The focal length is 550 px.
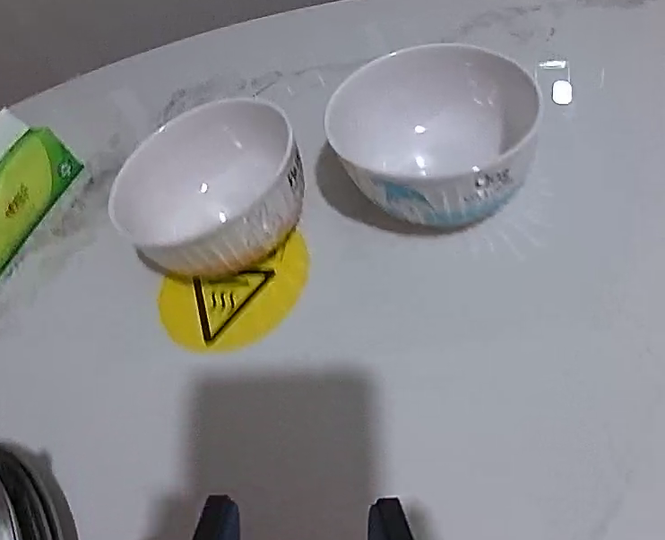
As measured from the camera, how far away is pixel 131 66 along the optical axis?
0.550m

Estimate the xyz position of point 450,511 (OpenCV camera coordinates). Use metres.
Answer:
(0.052, 0.102, 0.217)

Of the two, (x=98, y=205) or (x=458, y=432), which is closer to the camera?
(x=458, y=432)

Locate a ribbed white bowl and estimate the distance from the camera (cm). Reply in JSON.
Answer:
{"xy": [208, 198], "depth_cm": 36.2}

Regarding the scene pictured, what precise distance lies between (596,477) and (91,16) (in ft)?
4.085

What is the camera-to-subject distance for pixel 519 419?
0.763 feet

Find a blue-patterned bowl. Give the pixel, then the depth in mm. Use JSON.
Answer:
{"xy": [436, 144], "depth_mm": 342}

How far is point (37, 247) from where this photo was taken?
0.415 meters

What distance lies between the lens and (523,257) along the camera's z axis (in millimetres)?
281

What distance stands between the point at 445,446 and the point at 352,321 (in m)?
0.083

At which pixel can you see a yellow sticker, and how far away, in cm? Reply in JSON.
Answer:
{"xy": [235, 302], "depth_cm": 31.7}

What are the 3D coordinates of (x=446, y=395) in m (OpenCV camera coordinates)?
(0.054, 0.057, 0.249)

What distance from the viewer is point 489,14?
1.387 feet

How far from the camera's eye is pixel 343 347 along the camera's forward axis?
10.98 inches

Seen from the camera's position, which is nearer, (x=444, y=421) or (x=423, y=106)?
(x=444, y=421)

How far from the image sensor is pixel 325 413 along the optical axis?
261 millimetres

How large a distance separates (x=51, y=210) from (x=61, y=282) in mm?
97

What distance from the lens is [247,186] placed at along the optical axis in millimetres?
369

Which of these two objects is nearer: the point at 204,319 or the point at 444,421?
the point at 444,421

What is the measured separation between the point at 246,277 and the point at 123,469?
13.3 cm
